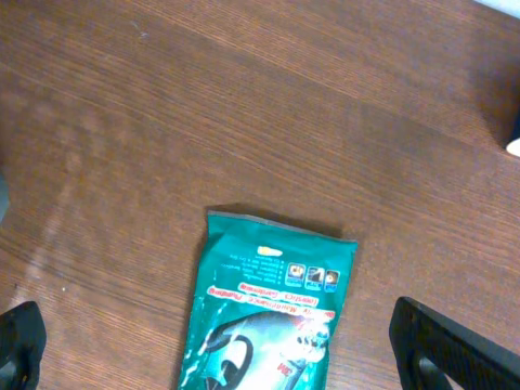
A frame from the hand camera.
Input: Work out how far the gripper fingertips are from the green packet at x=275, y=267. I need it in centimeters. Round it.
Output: 23 centimeters
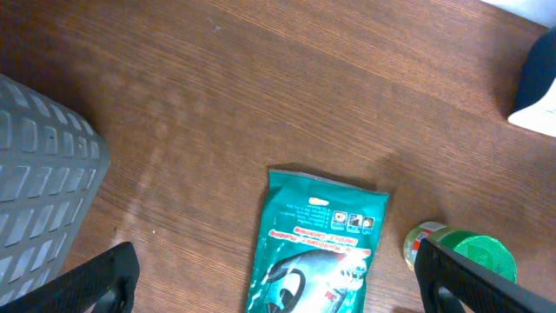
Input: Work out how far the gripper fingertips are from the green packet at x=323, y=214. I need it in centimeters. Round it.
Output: 22 centimeters
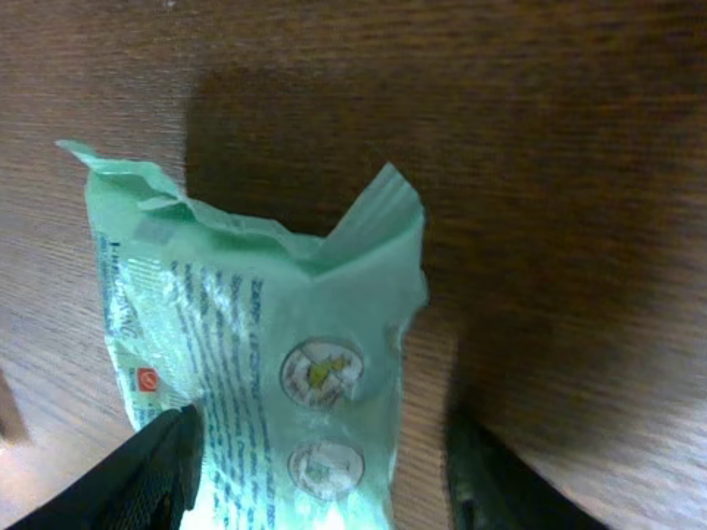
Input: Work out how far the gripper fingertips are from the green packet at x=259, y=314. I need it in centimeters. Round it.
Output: 3 centimeters
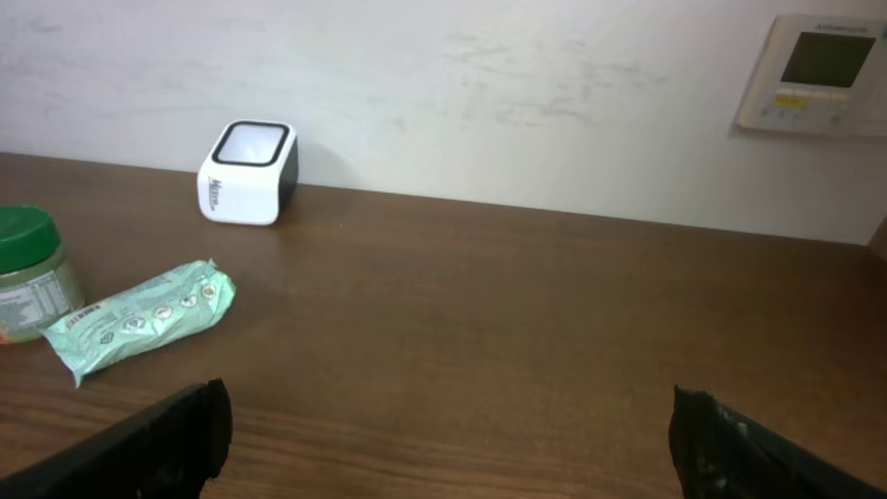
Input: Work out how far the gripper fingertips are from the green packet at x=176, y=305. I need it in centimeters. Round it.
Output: 31 centimeters
